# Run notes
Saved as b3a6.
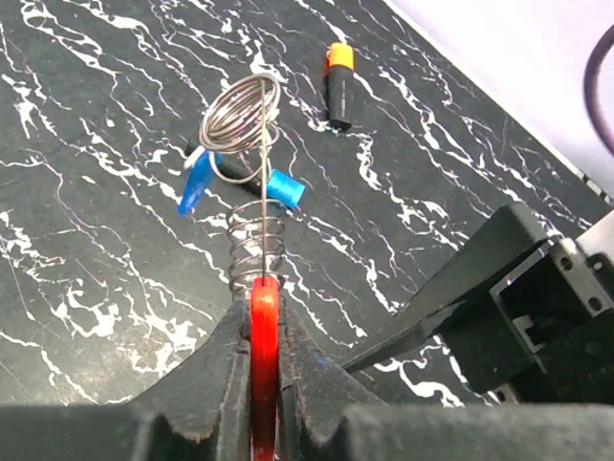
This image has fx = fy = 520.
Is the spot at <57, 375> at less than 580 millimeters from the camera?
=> Yes
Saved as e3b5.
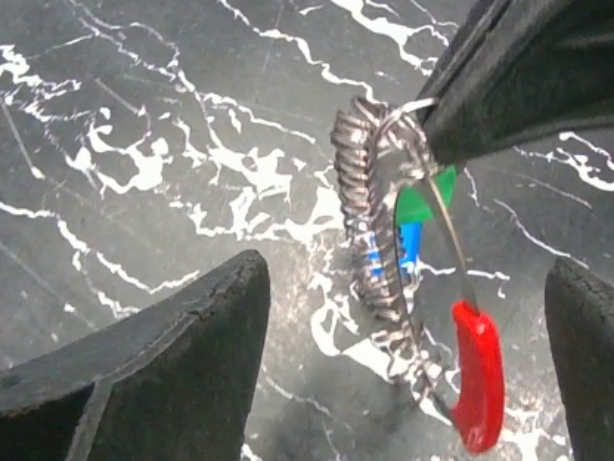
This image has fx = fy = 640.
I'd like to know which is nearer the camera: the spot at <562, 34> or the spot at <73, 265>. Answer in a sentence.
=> Checking the spot at <562, 34> against the spot at <73, 265>, the one with less depth is the spot at <562, 34>.
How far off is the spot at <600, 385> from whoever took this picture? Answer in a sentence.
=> The spot at <600, 385> appears at a camera distance of 100 millimeters.
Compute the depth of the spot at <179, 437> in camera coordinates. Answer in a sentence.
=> The range from the camera to the spot at <179, 437> is 99 millimeters.
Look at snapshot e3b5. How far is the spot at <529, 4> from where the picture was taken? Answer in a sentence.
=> The z-distance from the camera to the spot at <529, 4> is 109 millimeters.
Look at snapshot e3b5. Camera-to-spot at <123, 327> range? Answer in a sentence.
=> The camera sees the spot at <123, 327> at a depth of 105 millimeters.
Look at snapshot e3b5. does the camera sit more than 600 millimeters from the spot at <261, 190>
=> No
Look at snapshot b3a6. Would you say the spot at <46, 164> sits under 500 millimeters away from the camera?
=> Yes
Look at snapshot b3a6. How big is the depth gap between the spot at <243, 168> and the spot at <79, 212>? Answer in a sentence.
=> The extra depth of the spot at <243, 168> over the spot at <79, 212> is 63 millimeters.
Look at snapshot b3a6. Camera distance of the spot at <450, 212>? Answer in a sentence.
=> From the lens, the spot at <450, 212> is about 534 millimeters away.
